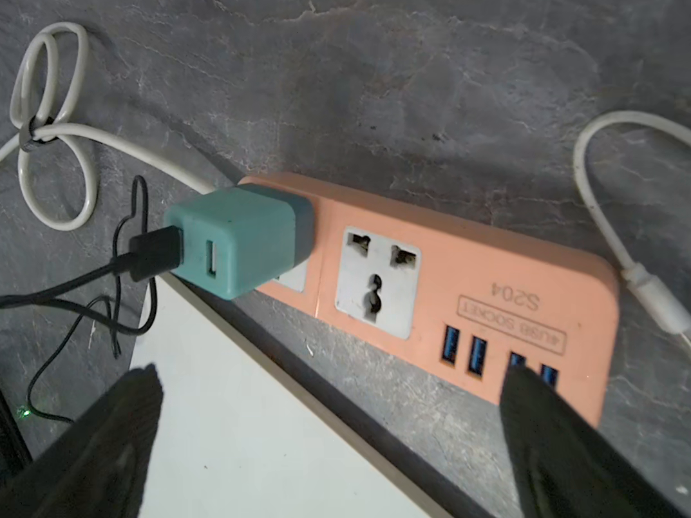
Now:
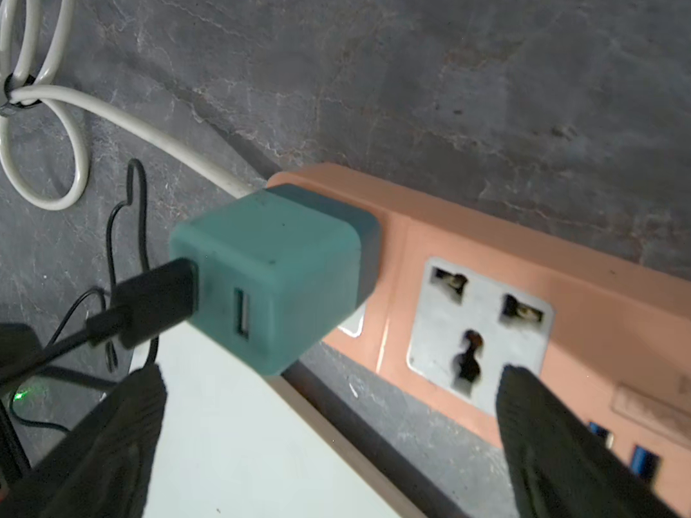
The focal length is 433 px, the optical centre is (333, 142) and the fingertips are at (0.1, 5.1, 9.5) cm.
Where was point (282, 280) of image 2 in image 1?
[237, 232]
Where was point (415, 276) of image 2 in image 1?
[337, 241]
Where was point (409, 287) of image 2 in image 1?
[334, 250]
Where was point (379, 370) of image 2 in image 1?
[317, 314]
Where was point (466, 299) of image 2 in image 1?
[369, 252]
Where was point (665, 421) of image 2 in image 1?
[486, 316]
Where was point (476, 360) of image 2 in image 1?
[378, 295]
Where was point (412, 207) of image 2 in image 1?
[336, 194]
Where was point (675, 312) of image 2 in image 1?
[489, 244]
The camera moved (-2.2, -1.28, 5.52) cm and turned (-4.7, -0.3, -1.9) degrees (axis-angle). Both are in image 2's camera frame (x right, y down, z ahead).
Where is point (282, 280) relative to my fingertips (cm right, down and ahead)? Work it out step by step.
Match in image 1: (237, 232)
Lens distortion: small
Without the rotation = (237, 232) rotated by (4.7, 0.3, 1.9) degrees = (238, 192)
Parallax in y = 192 − 280 = -88 px
Pixels from centre = 192 − 142 = 50 px
Depth = (focal length × move down − pixels from centre × move ahead) / parallax = (433 × (-1.28) − 50 × 5.52) / (-88) = (-554.24 − 276) / (-88) = -830.24 / (-88) = 9.4 cm
Right of the camera ≈ -1.1 cm
Down from the camera ≈ 2.8 cm
From the fingertips = (right, down, depth) − fingertips = (-1.1, 2.8, 9.4) − (0.1, 5.1, 9.5) = (-1.2, -2.3, -0.1) cm
Would closing now pinch that exact spot? no
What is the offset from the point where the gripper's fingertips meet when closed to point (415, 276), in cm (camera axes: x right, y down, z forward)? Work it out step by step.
Match in image 1: (337, 241)
Lens distortion: small
Without the rotation = (337, 241) rotated by (4.7, 0.3, 1.9) degrees = (337, 204)
Parallax in x = 337 − 415 = -78 px
Pixels from centre = 337 − 333 = 4 px
Depth = (focal length × move right − pixels from centre × move ahead) / parallax = (433 × (-2.2) − 4 × 5.52) / (-78) = (-952.6 − 22.08) / (-78) = -974.68 / (-78) = 12.5 cm
Right of the camera ≈ 2.4 cm
Down from the camera ≈ 3.6 cm
From the fingertips = (right, down, depth) − fingertips = (2.4, 3.6, 12.5) − (0.1, 5.1, 9.5) = (2.3, -1.5, 3.0) cm
Would closing now pinch that exact spot? no
